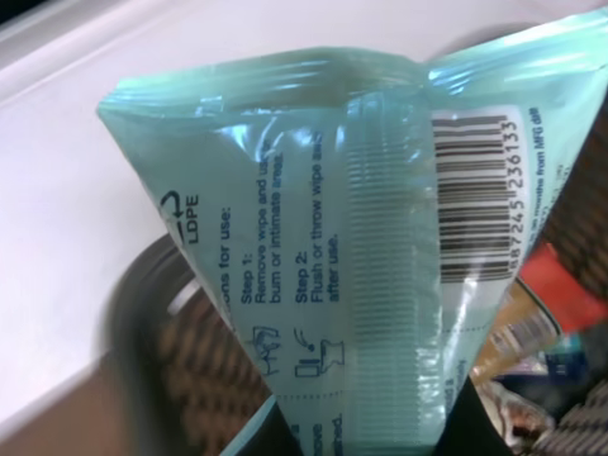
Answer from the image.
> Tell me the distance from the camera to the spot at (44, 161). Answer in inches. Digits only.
17.4
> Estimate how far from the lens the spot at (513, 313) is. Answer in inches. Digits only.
14.6
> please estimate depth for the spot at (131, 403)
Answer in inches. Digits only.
11.1
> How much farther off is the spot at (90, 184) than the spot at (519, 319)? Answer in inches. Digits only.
3.6
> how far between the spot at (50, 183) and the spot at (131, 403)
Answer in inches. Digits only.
10.8
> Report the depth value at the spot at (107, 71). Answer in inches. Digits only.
17.2
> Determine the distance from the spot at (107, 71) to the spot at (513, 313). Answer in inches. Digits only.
18.5
